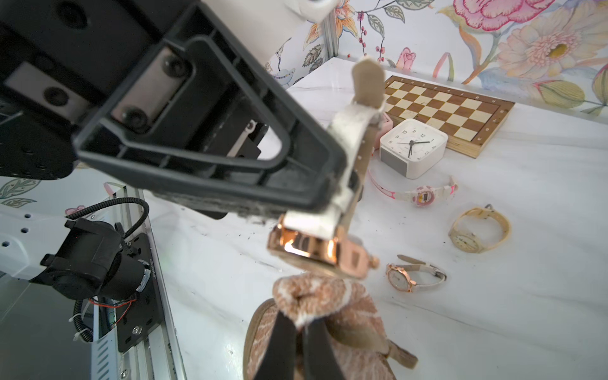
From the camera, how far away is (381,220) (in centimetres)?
34.2

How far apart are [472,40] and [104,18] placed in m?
0.633

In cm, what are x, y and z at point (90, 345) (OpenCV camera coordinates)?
(-33.4, 24.8, 34.5)

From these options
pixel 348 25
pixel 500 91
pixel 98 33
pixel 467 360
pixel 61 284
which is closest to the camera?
pixel 98 33

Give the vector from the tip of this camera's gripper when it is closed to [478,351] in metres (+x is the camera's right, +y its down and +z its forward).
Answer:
(0.194, 0.119, 0.133)

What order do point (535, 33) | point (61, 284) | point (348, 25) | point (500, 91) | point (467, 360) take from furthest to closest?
point (348, 25) > point (500, 91) > point (535, 33) > point (61, 284) > point (467, 360)

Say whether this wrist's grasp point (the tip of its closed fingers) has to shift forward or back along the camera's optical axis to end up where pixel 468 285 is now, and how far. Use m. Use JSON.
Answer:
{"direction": "forward", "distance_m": 0.168}

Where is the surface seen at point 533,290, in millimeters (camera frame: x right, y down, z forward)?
(272, 117, 244)

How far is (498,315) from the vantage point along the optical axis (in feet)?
0.788

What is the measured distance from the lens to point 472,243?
282mm

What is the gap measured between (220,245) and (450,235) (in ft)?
1.226

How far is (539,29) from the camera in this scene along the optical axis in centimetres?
37.4

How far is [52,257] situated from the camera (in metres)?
0.260

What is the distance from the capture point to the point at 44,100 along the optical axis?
63 mm

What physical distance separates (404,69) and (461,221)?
0.471m

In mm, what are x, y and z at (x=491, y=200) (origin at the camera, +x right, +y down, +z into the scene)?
(290, 25, 316)

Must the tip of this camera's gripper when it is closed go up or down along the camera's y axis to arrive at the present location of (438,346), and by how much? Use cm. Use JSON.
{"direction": "down", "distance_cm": 12.1}

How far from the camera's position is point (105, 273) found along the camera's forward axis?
0.305 m

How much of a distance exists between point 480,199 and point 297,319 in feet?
1.217

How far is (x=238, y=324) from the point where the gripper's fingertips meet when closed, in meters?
0.269

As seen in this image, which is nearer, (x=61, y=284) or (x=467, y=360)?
(x=467, y=360)

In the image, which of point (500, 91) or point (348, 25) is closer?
point (500, 91)

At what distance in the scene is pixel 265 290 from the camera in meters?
0.327

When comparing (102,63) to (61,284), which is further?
(61,284)

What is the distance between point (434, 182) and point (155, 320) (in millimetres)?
499

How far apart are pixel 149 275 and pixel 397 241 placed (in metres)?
0.430

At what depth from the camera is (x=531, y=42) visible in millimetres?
390
